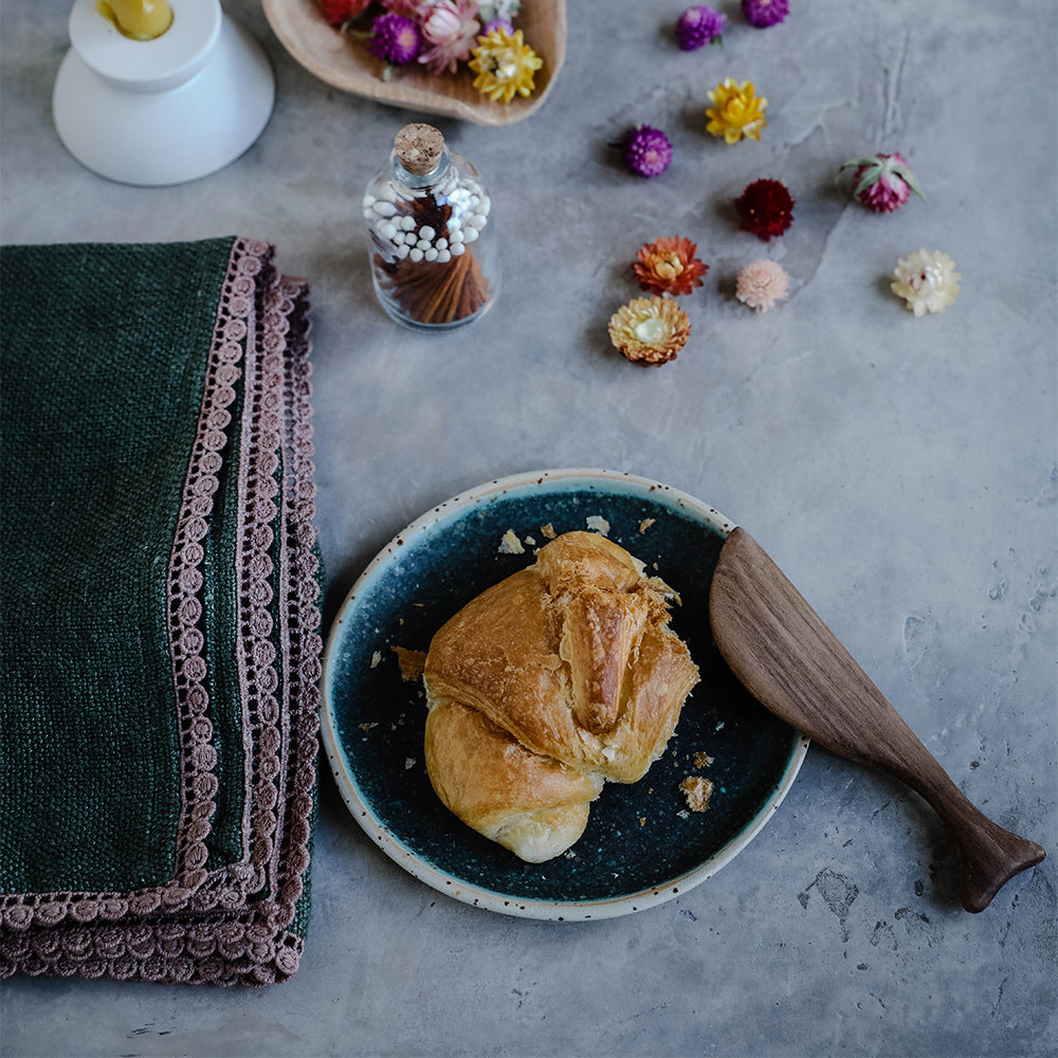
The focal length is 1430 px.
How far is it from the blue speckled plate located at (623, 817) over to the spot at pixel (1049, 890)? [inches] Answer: 7.1 inches
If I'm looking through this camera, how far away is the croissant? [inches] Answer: 21.9 inches
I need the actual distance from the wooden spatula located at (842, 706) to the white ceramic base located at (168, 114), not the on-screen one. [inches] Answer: 15.3 inches
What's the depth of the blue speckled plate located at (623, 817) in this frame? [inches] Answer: 23.2 inches
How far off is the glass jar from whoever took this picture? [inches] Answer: 23.5 inches
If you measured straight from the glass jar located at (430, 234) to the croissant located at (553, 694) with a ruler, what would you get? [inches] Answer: 7.8 inches
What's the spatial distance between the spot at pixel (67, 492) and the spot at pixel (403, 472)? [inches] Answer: 5.6 inches
